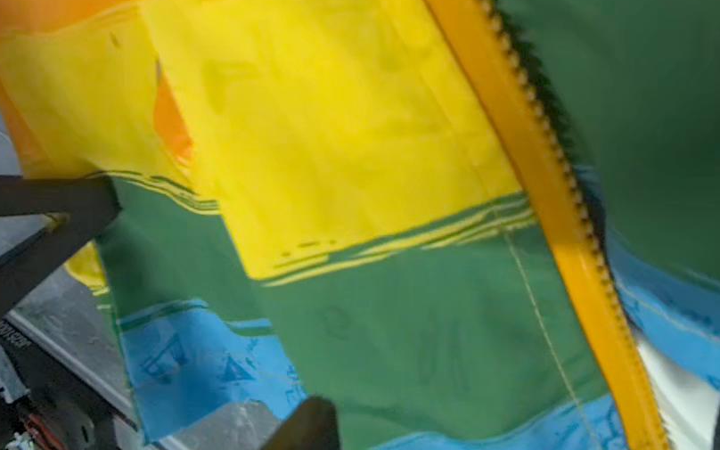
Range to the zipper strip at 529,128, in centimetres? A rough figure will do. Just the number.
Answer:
10
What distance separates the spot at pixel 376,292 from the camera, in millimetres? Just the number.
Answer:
133
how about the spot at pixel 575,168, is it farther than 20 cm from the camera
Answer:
Nope
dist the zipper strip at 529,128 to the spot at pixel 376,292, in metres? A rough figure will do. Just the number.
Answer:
0.05
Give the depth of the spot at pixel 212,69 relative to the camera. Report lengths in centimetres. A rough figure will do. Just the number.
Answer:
12
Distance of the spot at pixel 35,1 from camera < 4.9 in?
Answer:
Nope
